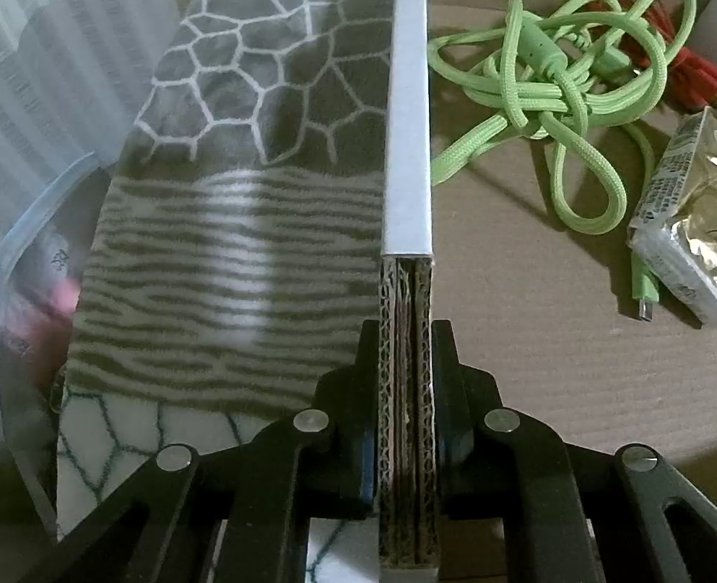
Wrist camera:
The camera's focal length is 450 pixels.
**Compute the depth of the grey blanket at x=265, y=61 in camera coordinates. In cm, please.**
18.0 centimetres

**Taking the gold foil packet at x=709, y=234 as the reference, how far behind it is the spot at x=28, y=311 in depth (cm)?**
23.8 centimetres

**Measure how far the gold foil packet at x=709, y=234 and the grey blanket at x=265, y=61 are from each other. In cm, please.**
19.9 centimetres

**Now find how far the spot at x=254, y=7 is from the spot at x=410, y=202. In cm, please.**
17.5 centimetres

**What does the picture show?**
A black gripper straddles a white-edged cardboard piece, with patterned soft fabric on the left and a bright green cord, something red and a foil packet on brown cardboard to the right.

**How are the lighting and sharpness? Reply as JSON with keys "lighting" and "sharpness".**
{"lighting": "dim and uneven", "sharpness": "fairly soft and slightly grainy"}

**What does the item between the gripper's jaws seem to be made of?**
It seems to be made of layered corrugated cardboard with a white outer covering.

